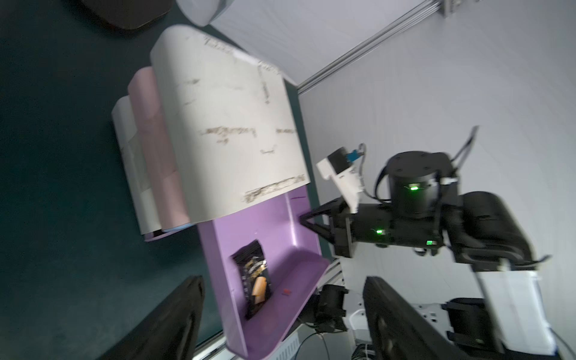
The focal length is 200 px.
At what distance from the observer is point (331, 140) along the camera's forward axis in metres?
0.83

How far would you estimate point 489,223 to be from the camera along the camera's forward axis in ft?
0.70

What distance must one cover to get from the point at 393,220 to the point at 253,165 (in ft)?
0.66

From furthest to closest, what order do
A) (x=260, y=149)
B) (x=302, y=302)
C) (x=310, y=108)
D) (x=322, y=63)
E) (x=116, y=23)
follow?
(x=310, y=108), (x=322, y=63), (x=116, y=23), (x=302, y=302), (x=260, y=149)

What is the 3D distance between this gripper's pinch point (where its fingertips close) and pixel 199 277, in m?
0.04

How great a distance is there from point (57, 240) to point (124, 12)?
14.40 inches

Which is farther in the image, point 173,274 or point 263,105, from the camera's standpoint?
point 173,274

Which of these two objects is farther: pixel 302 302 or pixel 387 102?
pixel 387 102

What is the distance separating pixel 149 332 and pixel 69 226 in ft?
1.01

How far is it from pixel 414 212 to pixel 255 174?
199 mm

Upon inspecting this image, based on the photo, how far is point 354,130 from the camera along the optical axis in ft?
2.56

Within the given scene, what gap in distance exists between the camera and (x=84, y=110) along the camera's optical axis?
0.30m

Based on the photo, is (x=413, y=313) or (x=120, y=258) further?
(x=120, y=258)

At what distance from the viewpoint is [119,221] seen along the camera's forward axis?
11.74 inches

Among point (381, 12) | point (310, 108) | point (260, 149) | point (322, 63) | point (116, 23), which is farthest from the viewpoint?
point (310, 108)

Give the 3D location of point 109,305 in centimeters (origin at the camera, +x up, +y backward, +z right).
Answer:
(-16.2, -27.0, -23.5)

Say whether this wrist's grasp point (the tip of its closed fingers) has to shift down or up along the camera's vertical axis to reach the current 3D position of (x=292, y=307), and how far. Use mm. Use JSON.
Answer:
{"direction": "down", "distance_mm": 111}

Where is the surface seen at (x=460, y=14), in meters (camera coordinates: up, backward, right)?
(0.467, -0.619, 0.541)

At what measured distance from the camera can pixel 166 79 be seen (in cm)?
19.8

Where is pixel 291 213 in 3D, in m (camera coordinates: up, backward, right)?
(-0.064, -0.374, 0.012)

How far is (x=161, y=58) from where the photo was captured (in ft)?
0.65

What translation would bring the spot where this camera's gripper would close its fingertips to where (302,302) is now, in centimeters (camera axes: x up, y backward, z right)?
(-10.9, -17.7, 2.3)

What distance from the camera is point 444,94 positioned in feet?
2.08

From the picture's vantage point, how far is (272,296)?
291 mm

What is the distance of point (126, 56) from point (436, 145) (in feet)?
2.69

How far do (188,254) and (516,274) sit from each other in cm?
44.9

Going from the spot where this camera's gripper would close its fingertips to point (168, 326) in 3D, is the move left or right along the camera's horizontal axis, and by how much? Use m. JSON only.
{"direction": "left", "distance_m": 0.042}
